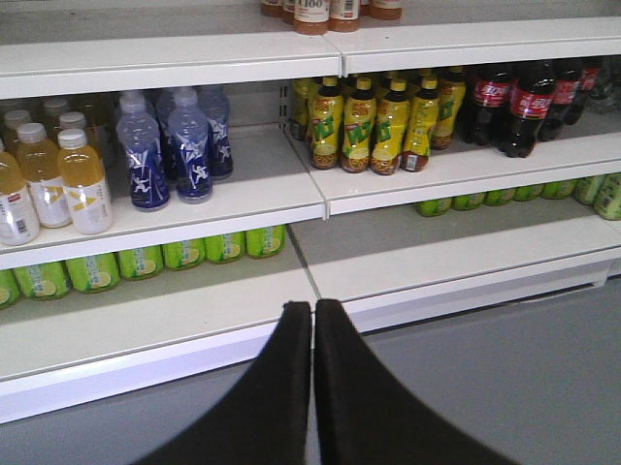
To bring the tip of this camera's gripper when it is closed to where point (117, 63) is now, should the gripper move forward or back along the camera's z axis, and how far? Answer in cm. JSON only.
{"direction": "forward", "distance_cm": 60.0}

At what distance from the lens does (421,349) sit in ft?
4.065

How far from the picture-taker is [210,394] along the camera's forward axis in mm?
1103

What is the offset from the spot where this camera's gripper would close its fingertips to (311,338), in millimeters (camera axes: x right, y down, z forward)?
(0, -4, -17)

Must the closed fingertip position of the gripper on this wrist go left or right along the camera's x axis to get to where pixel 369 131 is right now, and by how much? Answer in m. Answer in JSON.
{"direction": "right", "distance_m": 0.125}

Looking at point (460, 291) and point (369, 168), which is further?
point (460, 291)

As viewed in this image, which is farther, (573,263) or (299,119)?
(573,263)

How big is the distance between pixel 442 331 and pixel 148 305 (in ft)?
2.465

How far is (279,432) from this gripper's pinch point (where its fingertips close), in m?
0.055

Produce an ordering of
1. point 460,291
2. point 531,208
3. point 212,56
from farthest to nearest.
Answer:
1. point 531,208
2. point 460,291
3. point 212,56

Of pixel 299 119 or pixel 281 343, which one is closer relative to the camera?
pixel 281 343

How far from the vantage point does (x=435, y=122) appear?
1.042 meters

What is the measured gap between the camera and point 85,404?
1.061m

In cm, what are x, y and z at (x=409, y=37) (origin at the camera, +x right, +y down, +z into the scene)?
(18.5, -33.8, 90.1)

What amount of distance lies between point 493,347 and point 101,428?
951 millimetres

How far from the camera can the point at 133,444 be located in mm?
1005

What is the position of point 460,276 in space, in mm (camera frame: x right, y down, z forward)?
(375, 147, 1209)

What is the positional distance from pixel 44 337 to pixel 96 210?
1.166 feet

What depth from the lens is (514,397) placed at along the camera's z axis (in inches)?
45.10

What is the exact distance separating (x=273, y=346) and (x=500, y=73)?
1165mm

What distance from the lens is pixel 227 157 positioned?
102.1cm

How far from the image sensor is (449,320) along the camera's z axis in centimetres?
132.0

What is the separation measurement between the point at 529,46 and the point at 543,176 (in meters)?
0.353

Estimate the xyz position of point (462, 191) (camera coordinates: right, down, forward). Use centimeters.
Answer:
(34.3, -6.1, 109.0)

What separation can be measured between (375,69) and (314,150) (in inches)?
11.06

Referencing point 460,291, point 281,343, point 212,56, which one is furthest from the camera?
point 460,291

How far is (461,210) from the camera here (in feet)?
4.669
